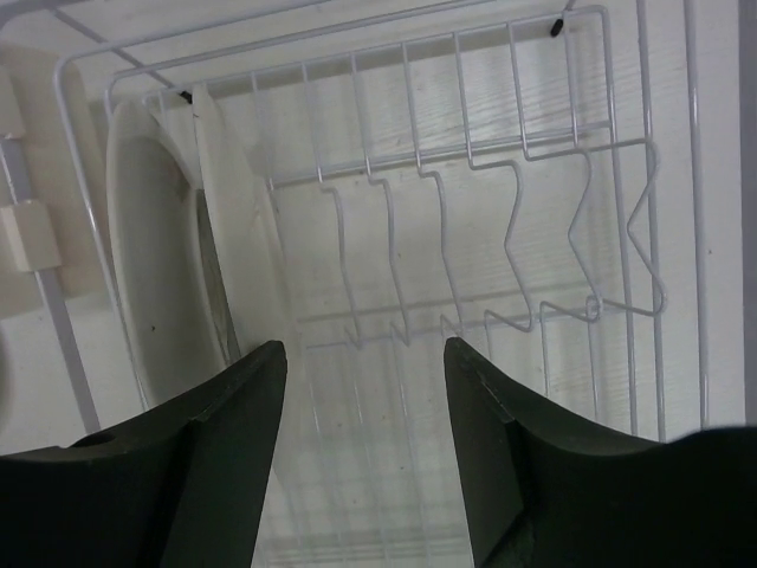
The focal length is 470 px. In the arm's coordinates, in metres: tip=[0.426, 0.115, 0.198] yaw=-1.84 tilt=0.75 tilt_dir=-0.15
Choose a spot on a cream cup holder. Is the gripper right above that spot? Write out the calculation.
Cream cup holder: pixel (24, 237)
Where the gripper would land: (399, 285)
Offset right in the picture: about -0.153 m
Offset up in the picture: about 0.036 m
Picture right, in the arm's axes = (cos(yaw), sin(yaw)) = (cos(-1.84), sin(-1.84)) = (-0.266, -0.964)
Picture up, in the arm's axes = (-sin(yaw), cos(yaw)) = (0.964, -0.266)
Move = offset right * picture right + offset up * picture up = -0.153 * (-0.266, -0.964) + 0.036 * (0.964, -0.266) = (0.075, 0.138) m
Target = tip + move = (0.426, 0.115) + (0.075, 0.138) = (0.501, 0.253) m
Length of the move = sqrt(0.075^2 + 0.138^2) = 0.157 m
Lined up (within 0.02 m)? 0.157 >= 0.02, so no
